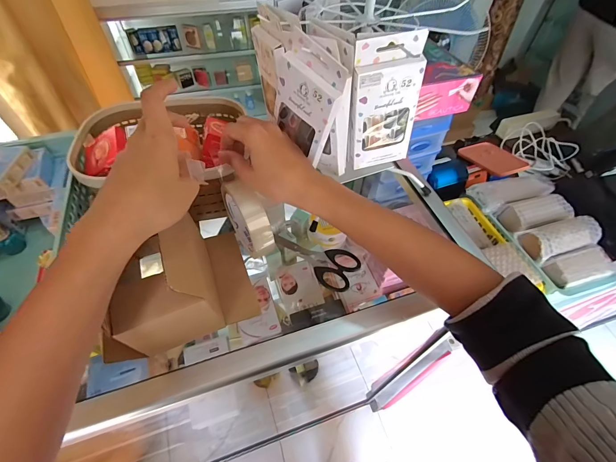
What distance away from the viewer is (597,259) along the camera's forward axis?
1.851ft

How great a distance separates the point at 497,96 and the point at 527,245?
2154 mm

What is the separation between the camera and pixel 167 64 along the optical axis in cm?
157.5

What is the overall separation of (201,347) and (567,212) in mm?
743

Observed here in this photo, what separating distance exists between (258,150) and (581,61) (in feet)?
7.668

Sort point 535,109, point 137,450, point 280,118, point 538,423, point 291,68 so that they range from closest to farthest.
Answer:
point 538,423 → point 291,68 → point 280,118 → point 137,450 → point 535,109

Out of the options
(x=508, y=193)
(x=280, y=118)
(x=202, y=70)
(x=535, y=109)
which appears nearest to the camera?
(x=280, y=118)

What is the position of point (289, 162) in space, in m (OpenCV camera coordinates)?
(-0.019, -0.068, 0.304)

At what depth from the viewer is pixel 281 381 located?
4.032 ft

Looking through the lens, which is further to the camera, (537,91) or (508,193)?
(537,91)

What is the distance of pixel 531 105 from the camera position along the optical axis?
7.050 feet

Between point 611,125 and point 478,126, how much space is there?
4.868ft

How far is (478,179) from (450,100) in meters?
0.325

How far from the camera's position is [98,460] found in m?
0.939

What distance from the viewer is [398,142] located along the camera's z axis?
1.188 ft

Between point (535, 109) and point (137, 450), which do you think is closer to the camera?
point (137, 450)

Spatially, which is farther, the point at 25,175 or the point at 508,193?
the point at 508,193

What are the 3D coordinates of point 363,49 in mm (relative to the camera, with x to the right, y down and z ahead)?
(50, -165, 279)

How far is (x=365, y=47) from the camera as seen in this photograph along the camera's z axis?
0.278 metres

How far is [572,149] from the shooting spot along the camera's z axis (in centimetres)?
86.4

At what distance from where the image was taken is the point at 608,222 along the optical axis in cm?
77.9

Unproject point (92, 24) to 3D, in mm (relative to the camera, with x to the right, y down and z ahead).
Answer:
(-780, -750, 1116)

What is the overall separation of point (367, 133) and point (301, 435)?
3.916ft
